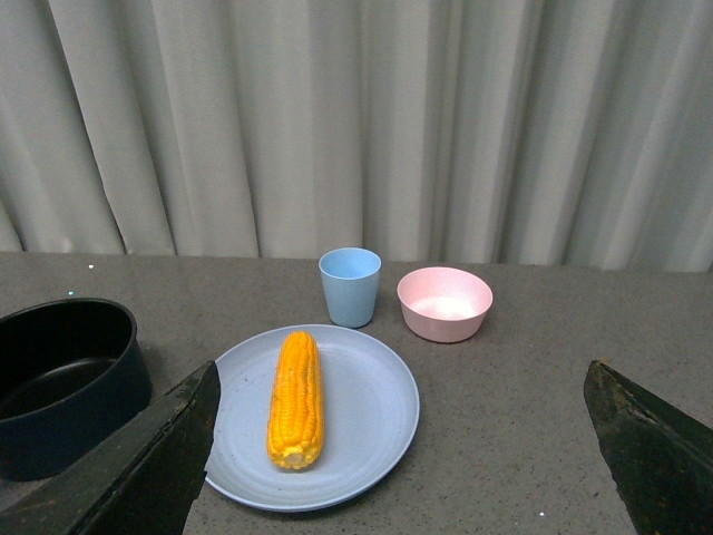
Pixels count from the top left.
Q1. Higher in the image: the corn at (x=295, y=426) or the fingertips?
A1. the fingertips

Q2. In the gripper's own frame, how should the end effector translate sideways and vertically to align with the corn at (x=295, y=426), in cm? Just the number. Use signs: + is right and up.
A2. (-6.1, -23.1)

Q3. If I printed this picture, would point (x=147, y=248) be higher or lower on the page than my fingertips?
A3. higher

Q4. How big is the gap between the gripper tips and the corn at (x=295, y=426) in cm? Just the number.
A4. 30.1

